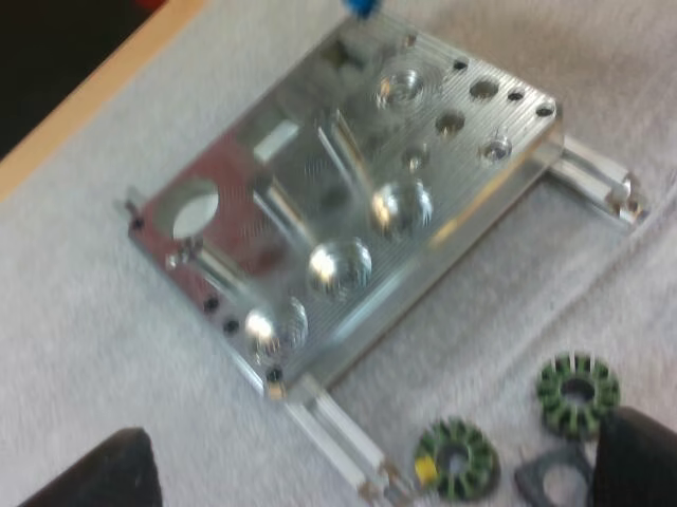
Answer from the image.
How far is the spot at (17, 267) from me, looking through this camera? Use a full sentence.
The photo places the spot at (17, 267) at a depth of 55.0cm.

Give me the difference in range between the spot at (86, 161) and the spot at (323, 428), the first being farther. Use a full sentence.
The depth offset of the spot at (86, 161) relative to the spot at (323, 428) is 20.6cm.

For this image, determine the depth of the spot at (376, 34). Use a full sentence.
From the viewpoint of this photo, the spot at (376, 34) is 45.8cm away.

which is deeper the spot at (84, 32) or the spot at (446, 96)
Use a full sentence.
Of the spot at (84, 32) and the spot at (446, 96), the more remote from the camera is the spot at (84, 32).

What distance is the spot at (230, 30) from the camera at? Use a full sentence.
The spot at (230, 30) lies at roughly 60.0cm from the camera.

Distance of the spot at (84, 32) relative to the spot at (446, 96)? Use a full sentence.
The spot at (446, 96) and the spot at (84, 32) sit about 72.3cm from each other.

